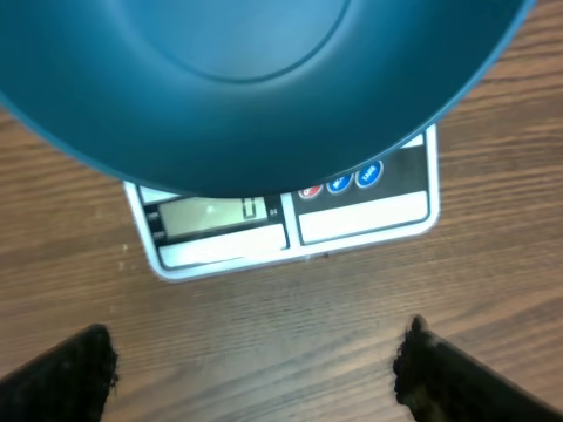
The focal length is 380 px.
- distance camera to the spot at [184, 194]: 103 millimeters
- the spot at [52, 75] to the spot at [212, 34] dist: 69 millimeters
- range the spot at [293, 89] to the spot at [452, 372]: 123 millimeters
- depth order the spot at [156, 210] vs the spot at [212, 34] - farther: the spot at [156, 210]
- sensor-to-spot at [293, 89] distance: 162 millimeters
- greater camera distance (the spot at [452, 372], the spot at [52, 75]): the spot at [52, 75]
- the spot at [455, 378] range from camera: 74 millimeters
